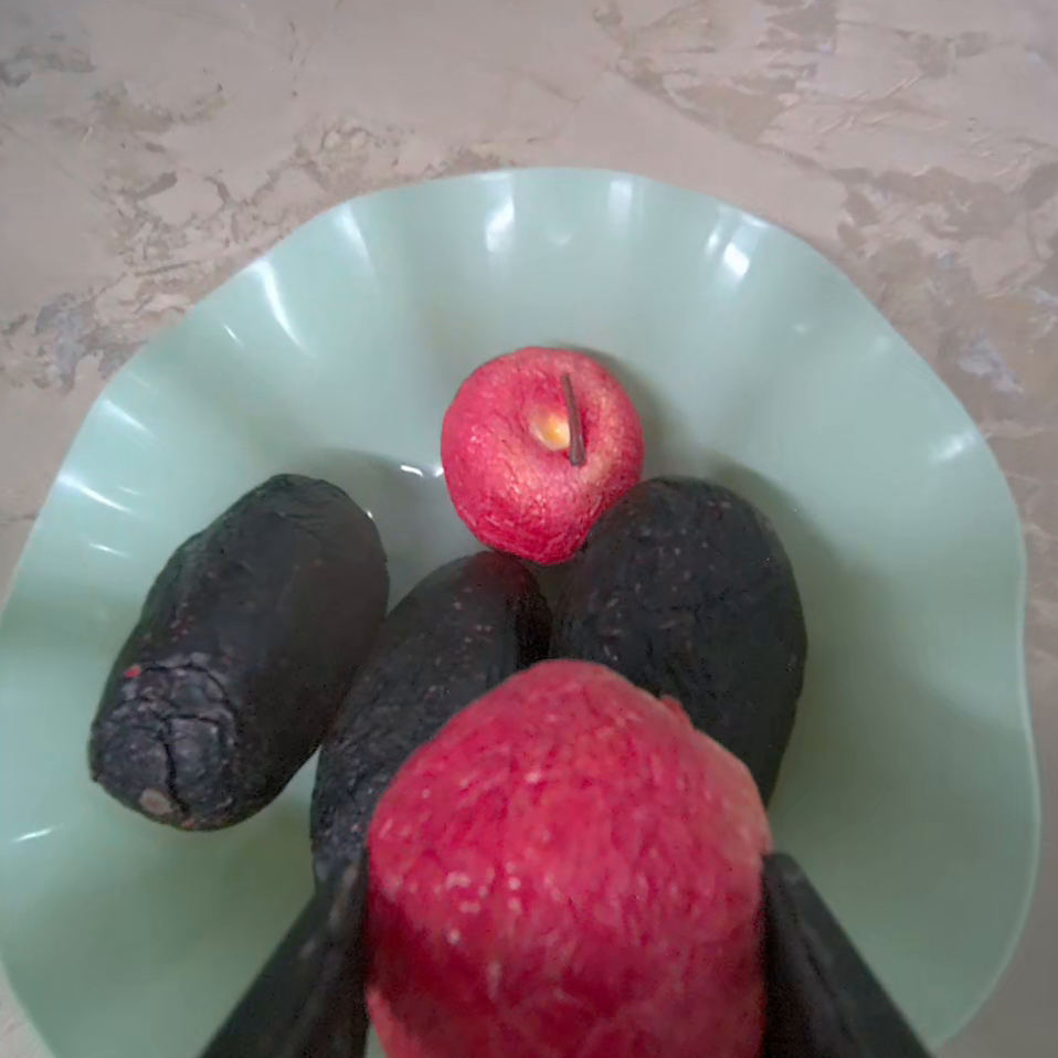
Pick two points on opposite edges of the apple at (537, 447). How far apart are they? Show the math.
True span ≈ 5.4 cm
Edges: (468, 527), (606, 369)
Span in pixels = √((606 - 468)² + (527 - 369)²) = 210 px
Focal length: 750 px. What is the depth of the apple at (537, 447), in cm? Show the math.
Depth = focal length · true span / span in pixels = 750 · 5.4 / 210 = 19.3 cm
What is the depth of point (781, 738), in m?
0.163
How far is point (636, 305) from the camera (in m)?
0.212
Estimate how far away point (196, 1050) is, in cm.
14.4
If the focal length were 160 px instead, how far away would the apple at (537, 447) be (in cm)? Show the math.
Depth = focal length · true span / span in pixels = 160 · 5.4 / 210 = 4.1 cm
